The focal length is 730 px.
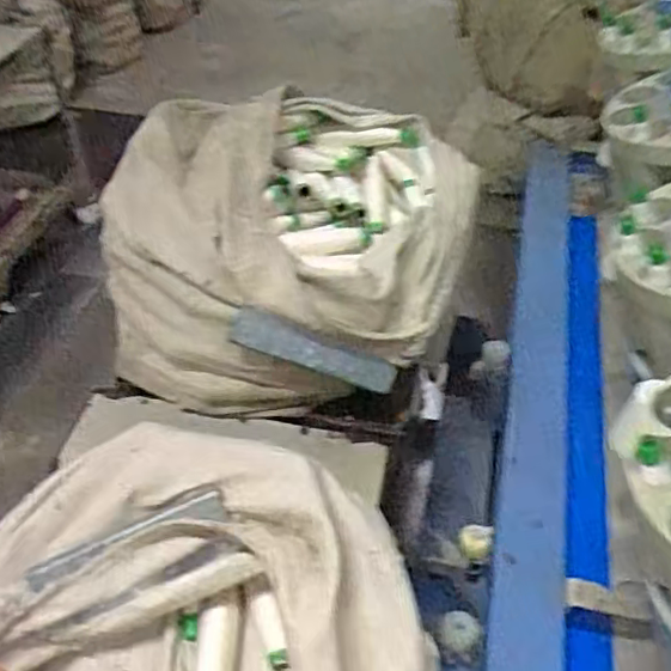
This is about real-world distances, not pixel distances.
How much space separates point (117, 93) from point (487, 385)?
0.89 metres

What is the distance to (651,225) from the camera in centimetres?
76.7

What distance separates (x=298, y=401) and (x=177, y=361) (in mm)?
142

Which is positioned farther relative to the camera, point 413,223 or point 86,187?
point 86,187

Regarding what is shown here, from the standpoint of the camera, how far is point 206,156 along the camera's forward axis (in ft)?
2.75

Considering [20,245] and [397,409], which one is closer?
[397,409]

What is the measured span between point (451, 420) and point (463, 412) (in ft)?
0.09

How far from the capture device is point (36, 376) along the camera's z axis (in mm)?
1246

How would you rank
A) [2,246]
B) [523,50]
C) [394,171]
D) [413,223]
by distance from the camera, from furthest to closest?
[523,50]
[2,246]
[394,171]
[413,223]

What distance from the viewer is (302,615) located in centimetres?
56.9

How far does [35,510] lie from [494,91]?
45.86 inches

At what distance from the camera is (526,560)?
101.4 cm

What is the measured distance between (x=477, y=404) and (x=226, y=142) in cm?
70.2

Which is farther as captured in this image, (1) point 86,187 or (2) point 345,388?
(1) point 86,187

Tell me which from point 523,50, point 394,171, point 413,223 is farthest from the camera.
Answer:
point 523,50

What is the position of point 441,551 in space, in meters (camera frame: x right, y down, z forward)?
(0.165, 0.336, 1.131)

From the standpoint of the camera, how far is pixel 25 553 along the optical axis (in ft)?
2.06

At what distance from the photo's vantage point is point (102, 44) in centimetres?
127.4

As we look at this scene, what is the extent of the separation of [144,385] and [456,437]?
0.69m

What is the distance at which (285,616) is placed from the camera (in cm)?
57.1

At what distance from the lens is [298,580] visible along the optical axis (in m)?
0.58

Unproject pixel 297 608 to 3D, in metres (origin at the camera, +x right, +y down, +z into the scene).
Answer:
(-0.030, 0.214, 0.572)

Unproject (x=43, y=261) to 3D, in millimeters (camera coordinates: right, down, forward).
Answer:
(-506, -129, 1264)
